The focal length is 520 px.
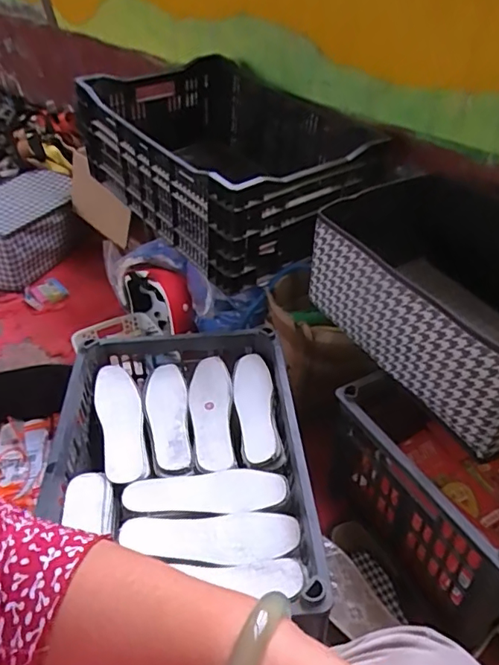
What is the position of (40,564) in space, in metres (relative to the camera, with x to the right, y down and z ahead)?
(-0.116, 0.130, 0.288)

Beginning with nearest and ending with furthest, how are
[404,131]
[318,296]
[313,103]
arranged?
1. [318,296]
2. [404,131]
3. [313,103]

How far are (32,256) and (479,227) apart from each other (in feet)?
4.150

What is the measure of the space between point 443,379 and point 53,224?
1.324m

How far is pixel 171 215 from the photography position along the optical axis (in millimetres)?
1085

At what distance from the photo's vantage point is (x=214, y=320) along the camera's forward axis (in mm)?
1117

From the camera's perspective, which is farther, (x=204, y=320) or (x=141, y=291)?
(x=141, y=291)

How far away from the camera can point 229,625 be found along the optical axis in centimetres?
24.6

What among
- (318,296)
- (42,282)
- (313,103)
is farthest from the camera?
(42,282)

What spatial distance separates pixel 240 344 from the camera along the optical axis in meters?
0.925

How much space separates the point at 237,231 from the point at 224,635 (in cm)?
72.4

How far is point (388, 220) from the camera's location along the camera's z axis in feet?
3.130

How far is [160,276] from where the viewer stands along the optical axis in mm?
1254

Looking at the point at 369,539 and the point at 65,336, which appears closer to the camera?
the point at 369,539

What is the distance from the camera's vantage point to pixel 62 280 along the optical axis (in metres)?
1.631

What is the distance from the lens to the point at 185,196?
986mm

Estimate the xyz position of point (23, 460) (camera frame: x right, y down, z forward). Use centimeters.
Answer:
(-44.2, 25.1, 101.1)

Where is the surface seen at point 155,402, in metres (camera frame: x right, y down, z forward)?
(-0.157, 0.116, 0.864)

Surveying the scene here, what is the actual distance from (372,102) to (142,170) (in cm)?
50.7

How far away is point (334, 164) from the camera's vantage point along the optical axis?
0.967 meters

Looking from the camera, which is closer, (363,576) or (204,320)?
(363,576)

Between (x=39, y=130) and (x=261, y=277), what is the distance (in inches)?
53.47

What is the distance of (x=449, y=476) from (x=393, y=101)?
2.451 ft
